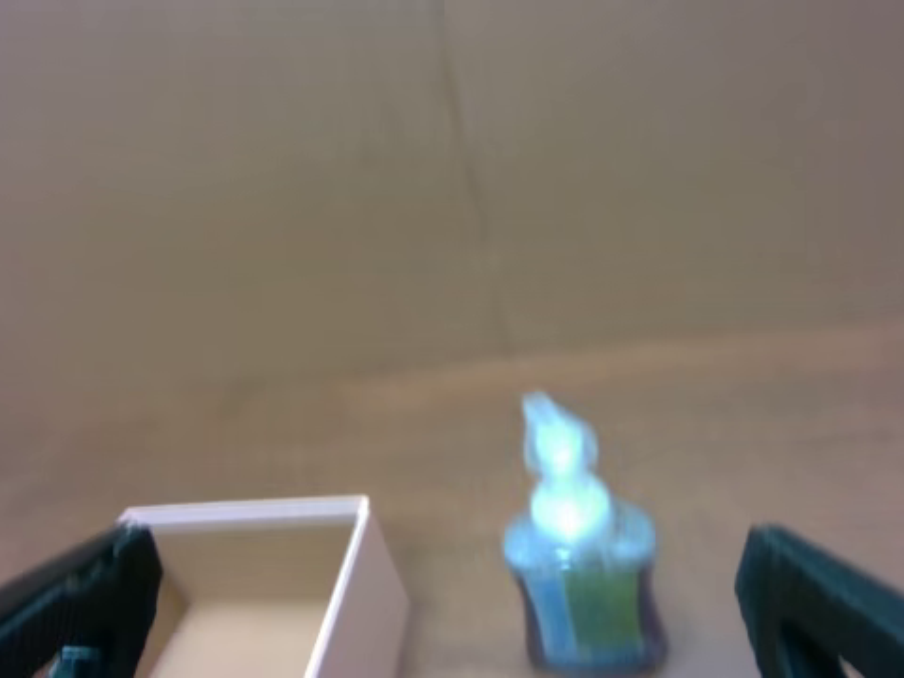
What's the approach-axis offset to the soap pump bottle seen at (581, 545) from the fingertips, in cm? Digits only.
16.6
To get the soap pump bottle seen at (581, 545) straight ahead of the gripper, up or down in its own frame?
down
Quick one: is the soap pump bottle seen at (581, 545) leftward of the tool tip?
no
